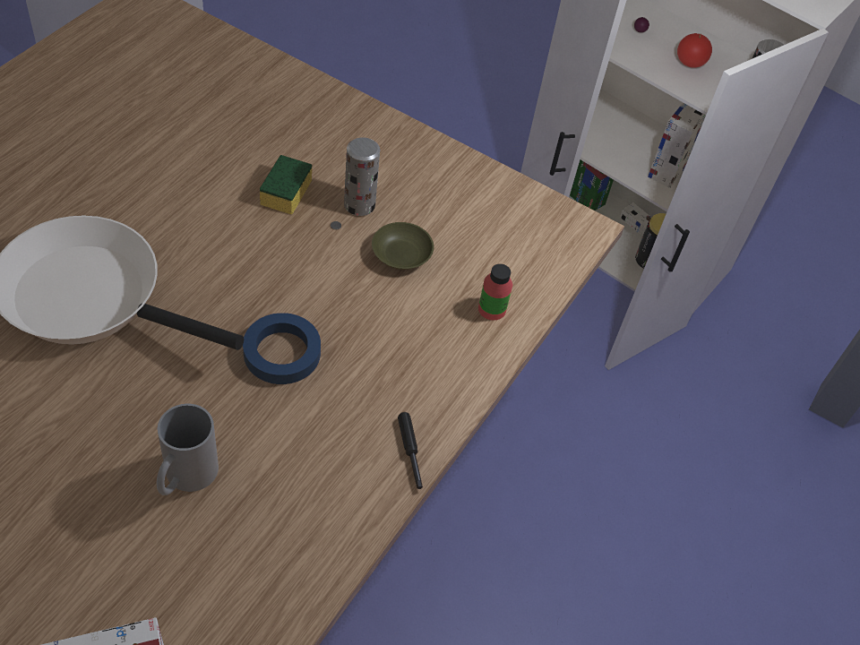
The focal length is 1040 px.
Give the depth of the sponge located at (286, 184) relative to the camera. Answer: approx. 172cm
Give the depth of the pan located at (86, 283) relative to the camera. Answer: approx. 160cm
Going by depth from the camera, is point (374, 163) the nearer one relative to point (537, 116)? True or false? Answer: true
